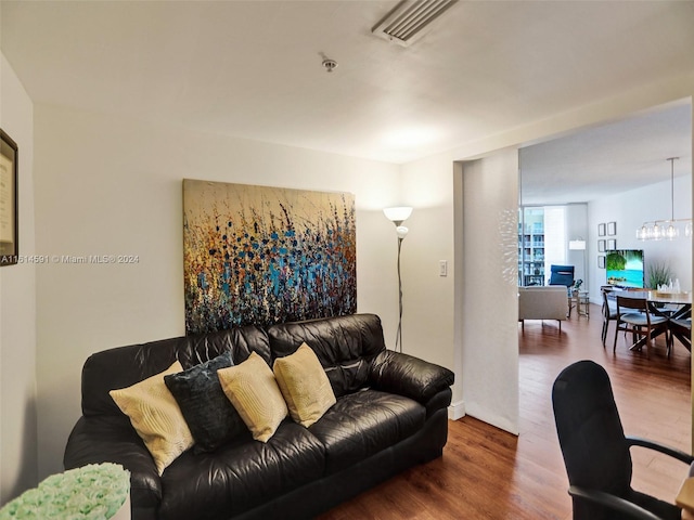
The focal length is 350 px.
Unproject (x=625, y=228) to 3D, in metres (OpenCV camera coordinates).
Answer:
(5.80, -0.67, 7.35)

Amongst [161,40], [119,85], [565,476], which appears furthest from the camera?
[565,476]

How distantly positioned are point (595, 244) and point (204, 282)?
363 inches

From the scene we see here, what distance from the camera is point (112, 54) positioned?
1.59 m

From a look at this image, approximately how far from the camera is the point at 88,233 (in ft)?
7.24

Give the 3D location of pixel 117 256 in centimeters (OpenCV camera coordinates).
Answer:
(-150, -2, 230)

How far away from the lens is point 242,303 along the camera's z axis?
2.73m

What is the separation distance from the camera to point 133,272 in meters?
2.36

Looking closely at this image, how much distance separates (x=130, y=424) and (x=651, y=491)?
10.1ft

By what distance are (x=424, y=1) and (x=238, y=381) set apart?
6.61 feet

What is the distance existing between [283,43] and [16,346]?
1.88 m

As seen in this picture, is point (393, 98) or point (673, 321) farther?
point (673, 321)

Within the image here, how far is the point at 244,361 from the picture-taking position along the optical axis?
2340mm

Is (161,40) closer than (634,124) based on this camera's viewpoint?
Yes

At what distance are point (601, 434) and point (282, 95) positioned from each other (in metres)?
2.25

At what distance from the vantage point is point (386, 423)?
2178 mm

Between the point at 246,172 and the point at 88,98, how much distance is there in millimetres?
1073

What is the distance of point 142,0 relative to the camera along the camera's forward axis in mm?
1250

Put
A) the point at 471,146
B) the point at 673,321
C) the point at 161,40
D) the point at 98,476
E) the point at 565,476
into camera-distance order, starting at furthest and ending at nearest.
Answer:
the point at 673,321 → the point at 471,146 → the point at 565,476 → the point at 161,40 → the point at 98,476

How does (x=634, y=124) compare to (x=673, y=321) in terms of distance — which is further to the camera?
(x=673, y=321)

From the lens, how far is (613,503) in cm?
114

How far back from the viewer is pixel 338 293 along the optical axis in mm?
3254

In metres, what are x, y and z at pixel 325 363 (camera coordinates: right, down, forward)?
(-0.16, 0.79, 2.70)
